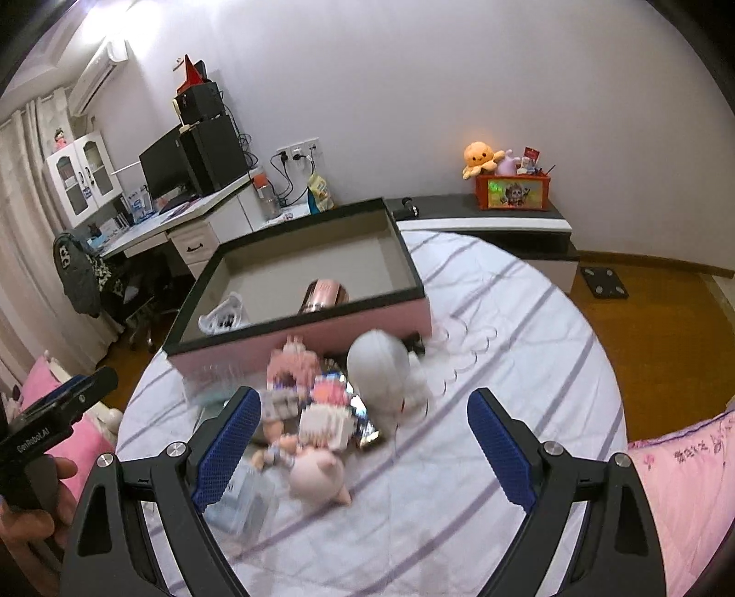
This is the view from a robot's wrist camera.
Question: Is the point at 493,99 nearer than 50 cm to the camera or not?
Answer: No

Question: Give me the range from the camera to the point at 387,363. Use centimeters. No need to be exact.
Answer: It's roughly 18 cm from the lens.

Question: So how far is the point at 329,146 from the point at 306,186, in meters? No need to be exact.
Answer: I'd say 0.26 m.

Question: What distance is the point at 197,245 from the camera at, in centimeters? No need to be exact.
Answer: 113 cm, roughly.

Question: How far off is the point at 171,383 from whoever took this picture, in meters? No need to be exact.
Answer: The depth is 0.29 m.

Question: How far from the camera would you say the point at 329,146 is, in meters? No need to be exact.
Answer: The camera is 1.23 m from the point at 329,146.

